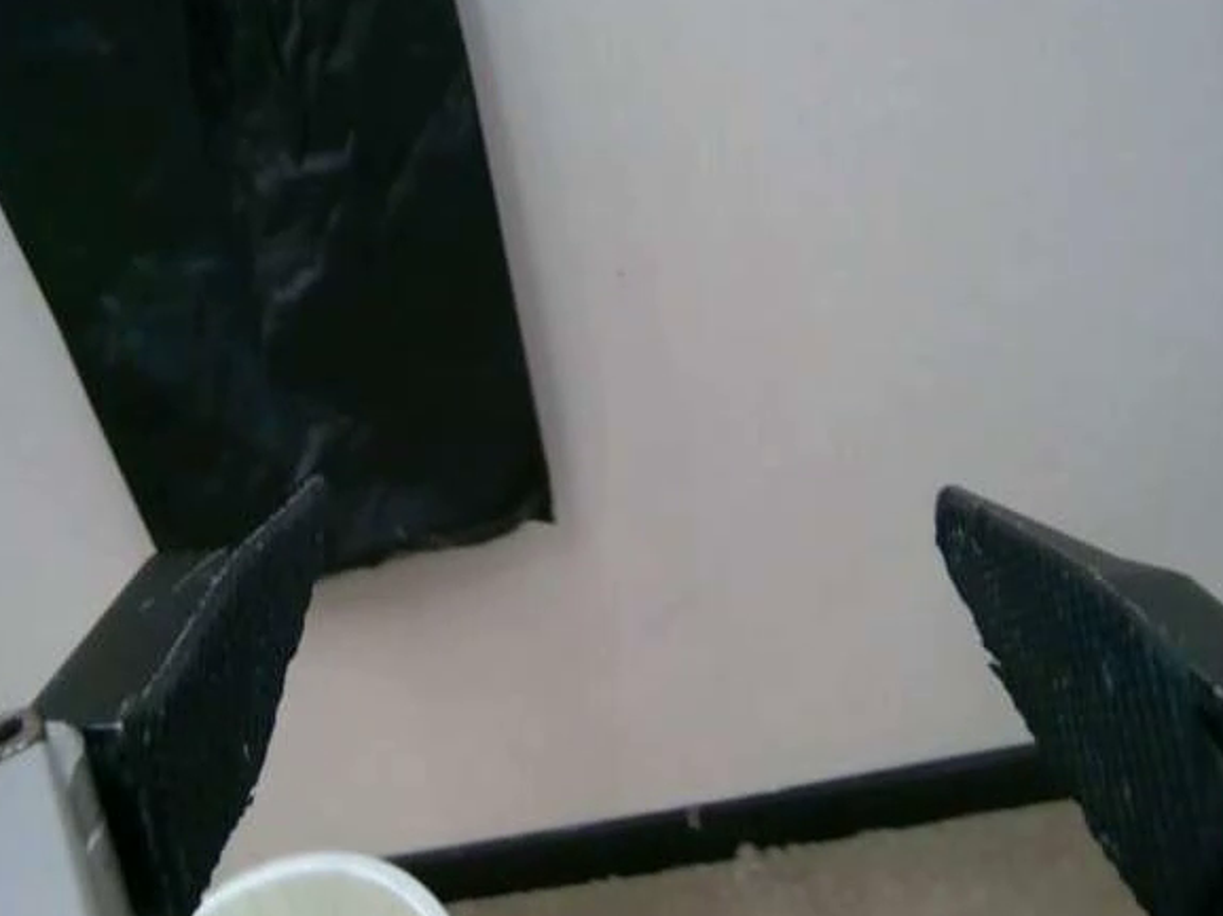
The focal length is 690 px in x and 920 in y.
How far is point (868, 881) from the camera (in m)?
0.604
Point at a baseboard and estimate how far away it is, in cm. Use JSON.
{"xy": [999, 779], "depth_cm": 60.7}
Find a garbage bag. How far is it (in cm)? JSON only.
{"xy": [233, 159], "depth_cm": 45.4}
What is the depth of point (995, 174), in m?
0.460
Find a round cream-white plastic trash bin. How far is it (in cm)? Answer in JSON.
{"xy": [295, 906], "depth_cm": 41.9}
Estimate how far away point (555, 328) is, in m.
0.511
